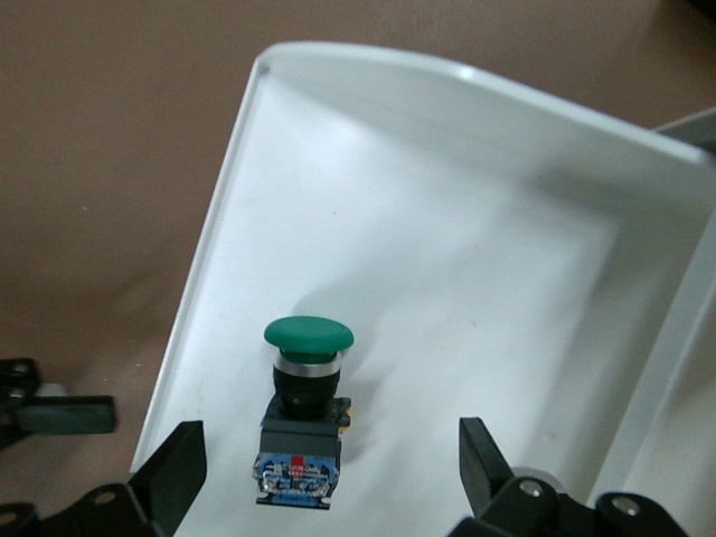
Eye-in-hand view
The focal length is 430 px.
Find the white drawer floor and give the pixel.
(x=470, y=257)
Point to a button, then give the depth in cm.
(x=308, y=386), 18.3 centimetres
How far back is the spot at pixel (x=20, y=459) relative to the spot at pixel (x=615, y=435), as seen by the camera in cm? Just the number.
10.4
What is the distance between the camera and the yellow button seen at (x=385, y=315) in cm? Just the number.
Not in frame
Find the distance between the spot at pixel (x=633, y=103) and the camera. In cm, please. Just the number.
27.8
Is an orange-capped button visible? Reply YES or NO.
NO
